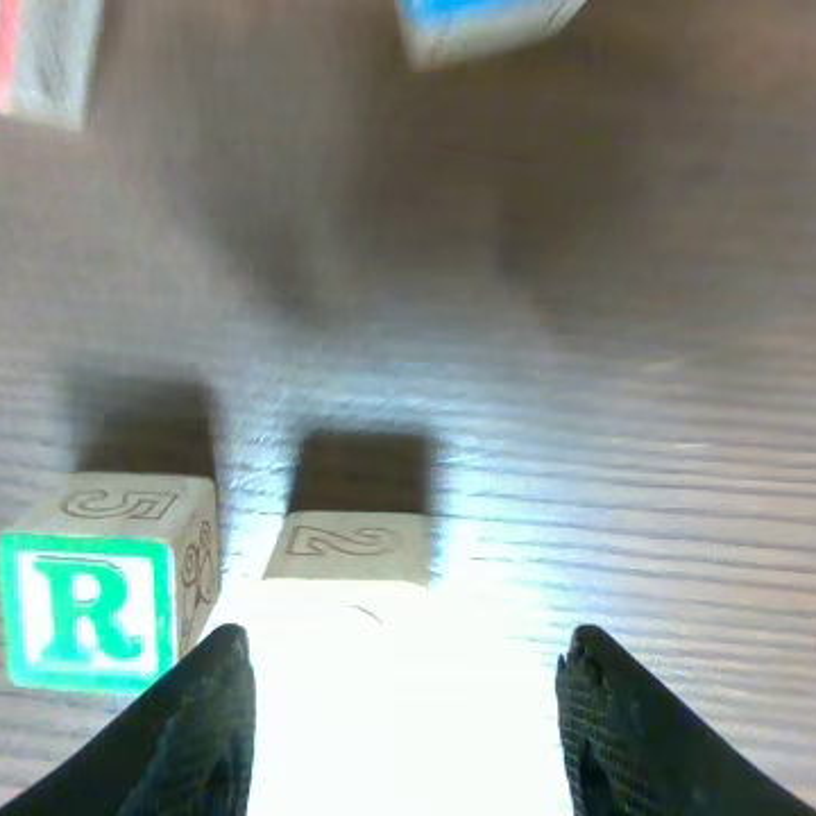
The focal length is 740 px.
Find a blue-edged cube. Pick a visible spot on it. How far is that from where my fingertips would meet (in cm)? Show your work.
Where the fingertips would meet: at (392, 669), depth: about 9.5 cm
Blue-edged cube: at (109, 551), depth: about 12.0 cm
Forward = object depth - fingertip depth = 12.0 - 9.5 = 2.5 cm
Right of the fingertips: about -4.7 cm
Down from the fingertips: about -1.0 cm
Distance = sqrt(forward^2 + right^2 + down^2) = sqrt(2.5^2 + (-4.7)^2 + (-1.0)^2) = 5.4 cm
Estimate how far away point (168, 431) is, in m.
0.146
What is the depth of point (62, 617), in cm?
12.2
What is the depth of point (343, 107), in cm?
13.0
